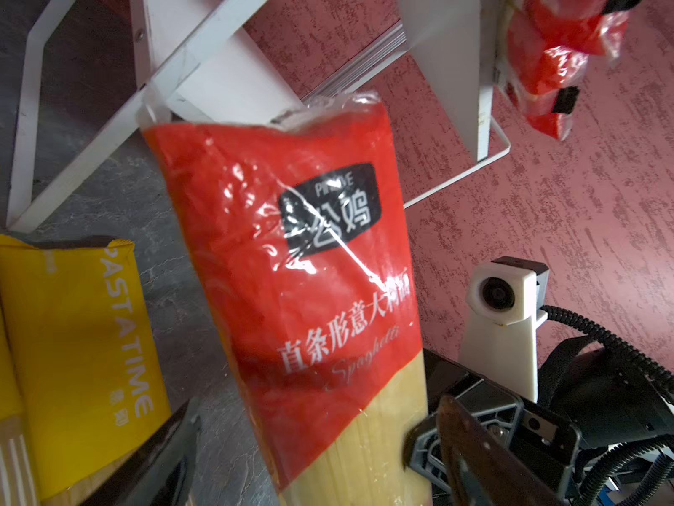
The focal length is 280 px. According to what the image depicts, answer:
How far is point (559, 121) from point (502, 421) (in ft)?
0.599

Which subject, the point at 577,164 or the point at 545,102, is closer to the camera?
the point at 545,102

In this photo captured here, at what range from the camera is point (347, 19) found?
2.044 ft

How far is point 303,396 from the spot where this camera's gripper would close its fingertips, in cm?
0.7

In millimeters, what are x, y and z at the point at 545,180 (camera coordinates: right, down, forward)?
(459, -150, 659)

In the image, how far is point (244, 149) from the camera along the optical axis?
73mm

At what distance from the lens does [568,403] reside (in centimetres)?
22.4

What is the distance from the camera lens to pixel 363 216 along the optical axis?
100 millimetres

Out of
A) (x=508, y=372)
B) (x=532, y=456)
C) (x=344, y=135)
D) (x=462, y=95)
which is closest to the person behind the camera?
(x=344, y=135)

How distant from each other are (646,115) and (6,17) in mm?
987

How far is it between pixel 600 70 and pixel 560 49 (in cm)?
68.0

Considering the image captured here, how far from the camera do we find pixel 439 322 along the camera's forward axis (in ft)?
2.436

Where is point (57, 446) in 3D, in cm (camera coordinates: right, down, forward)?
(-16.0, 10.4, 15.2)

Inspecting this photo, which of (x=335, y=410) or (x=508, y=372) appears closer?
(x=335, y=410)

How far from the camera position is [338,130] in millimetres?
93

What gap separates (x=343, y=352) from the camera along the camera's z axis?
10.3cm

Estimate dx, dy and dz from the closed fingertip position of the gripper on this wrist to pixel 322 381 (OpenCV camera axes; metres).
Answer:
(0.000, -0.007, 0.005)

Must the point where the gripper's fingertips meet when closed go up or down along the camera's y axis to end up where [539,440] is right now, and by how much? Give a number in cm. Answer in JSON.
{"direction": "down", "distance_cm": 5.5}

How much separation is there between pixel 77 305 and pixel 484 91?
0.340 metres

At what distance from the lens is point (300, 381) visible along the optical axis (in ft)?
0.315

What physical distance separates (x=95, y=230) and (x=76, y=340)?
10.4 cm

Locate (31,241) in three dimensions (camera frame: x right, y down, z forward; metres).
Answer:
(-0.226, -0.008, 0.194)

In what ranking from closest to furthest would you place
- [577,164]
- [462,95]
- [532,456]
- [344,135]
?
[344,135] < [532,456] < [462,95] < [577,164]

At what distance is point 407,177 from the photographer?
74.9 cm

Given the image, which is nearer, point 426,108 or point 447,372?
point 447,372

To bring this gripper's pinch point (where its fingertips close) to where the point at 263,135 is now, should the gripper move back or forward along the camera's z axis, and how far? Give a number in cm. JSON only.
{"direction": "back", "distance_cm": 1.8}

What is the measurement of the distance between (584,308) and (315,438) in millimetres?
769
